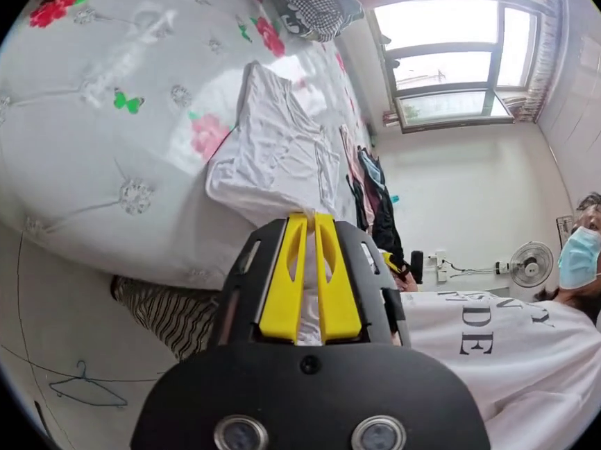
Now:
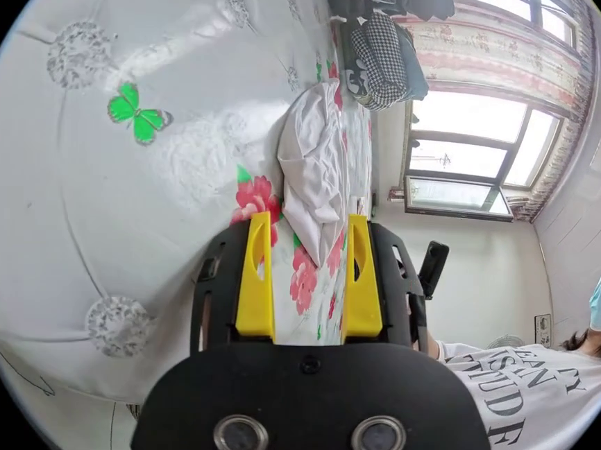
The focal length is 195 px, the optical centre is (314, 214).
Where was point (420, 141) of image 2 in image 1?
[399, 60]
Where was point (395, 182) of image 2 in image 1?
[386, 107]
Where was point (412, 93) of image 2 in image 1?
[349, 14]
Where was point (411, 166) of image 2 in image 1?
[399, 87]
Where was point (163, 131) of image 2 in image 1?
[141, 106]
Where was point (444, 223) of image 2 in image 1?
[445, 136]
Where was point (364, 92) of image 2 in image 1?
[306, 29]
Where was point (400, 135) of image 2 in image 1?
[375, 59]
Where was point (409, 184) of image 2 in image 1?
[400, 106]
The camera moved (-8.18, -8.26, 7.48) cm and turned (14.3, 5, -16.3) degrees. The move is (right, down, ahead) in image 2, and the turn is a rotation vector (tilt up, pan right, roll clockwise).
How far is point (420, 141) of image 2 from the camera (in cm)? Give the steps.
Same point in image 1: (399, 60)
Lens distortion: too large to triangulate
Estimated depth ≈ 201.2 cm
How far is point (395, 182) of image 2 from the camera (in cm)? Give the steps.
Same point in image 1: (386, 107)
Lens distortion: too large to triangulate
Estimated depth ≈ 225.6 cm
